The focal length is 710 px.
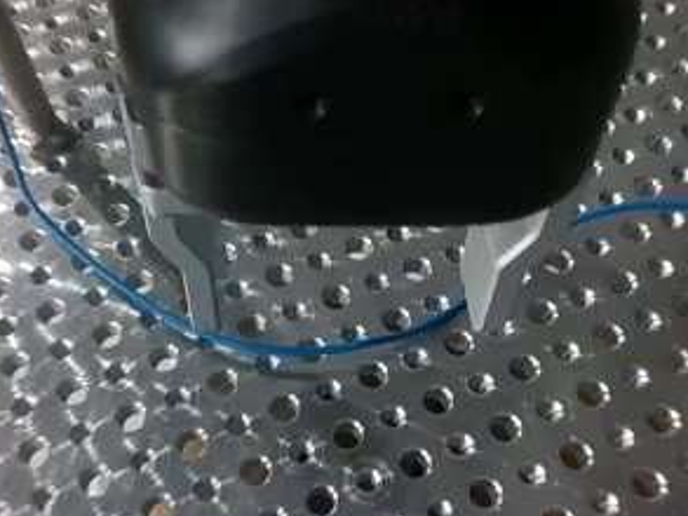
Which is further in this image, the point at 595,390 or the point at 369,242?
the point at 369,242

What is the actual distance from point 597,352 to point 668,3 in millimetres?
159

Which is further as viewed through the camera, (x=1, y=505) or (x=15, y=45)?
(x=15, y=45)

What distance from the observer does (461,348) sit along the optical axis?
0.221 metres

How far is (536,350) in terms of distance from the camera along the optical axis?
0.717ft

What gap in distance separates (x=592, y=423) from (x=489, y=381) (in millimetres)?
30

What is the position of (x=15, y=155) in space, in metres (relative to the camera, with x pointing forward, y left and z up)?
(0.248, 0.117, 0.036)

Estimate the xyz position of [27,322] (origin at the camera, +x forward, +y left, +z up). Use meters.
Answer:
(0.217, 0.099, -0.020)

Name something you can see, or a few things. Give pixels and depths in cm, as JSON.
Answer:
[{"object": "upright post", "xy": [10, 59], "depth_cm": 21.6}]

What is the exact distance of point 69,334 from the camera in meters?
0.216

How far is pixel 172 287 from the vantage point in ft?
0.738

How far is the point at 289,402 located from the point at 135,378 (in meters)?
0.047

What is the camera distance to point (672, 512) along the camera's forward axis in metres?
0.197

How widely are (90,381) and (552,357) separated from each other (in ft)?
0.455

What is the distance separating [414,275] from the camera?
0.763 ft

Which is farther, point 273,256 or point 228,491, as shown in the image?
point 273,256

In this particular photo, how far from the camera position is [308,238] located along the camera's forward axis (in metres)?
0.235

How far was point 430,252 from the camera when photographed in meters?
0.234
